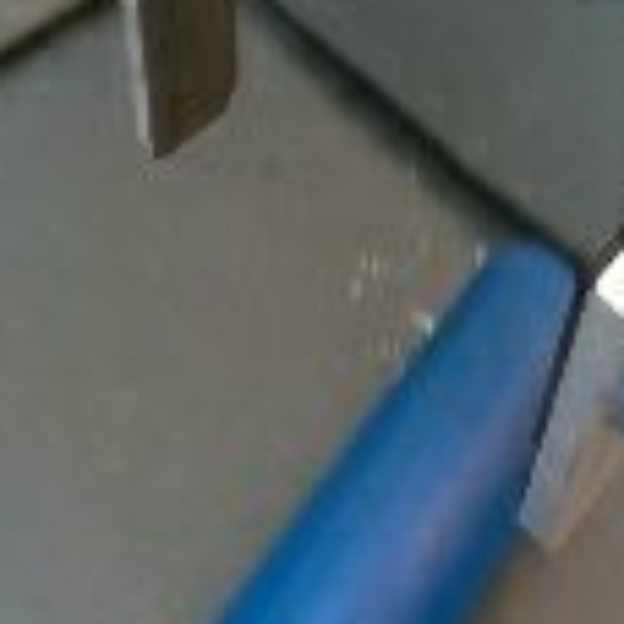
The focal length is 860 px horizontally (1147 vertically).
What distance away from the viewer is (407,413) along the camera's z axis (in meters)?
0.19

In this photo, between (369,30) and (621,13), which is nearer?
(621,13)

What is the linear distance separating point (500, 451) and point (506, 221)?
4.05 inches

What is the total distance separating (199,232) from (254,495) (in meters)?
0.08

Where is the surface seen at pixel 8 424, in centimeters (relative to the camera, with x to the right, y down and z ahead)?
(-8.6, 2.4, 23.9)

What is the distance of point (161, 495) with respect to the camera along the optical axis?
224 millimetres

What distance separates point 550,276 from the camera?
0.21m

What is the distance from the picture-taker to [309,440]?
0.23 meters

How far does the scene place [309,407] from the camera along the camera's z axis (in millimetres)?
239

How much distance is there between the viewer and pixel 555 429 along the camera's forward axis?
128 millimetres

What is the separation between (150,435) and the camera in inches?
9.27

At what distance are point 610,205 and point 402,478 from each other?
0.364ft

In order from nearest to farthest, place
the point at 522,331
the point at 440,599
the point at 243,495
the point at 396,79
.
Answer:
1. the point at 440,599
2. the point at 522,331
3. the point at 243,495
4. the point at 396,79

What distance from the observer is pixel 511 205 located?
27.0 cm

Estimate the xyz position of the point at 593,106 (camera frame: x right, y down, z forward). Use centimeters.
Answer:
(8.2, -4.4, 25.8)

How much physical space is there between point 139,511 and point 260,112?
131 millimetres

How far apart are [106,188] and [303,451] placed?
4.24 inches

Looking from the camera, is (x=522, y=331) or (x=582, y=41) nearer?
(x=522, y=331)

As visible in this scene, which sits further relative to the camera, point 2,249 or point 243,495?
point 2,249

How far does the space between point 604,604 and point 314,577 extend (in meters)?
0.08

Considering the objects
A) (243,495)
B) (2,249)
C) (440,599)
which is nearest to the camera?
(440,599)

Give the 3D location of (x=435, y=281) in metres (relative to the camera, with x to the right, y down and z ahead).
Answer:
(0.037, -0.006, 0.264)

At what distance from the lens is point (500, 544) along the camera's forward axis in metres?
0.18
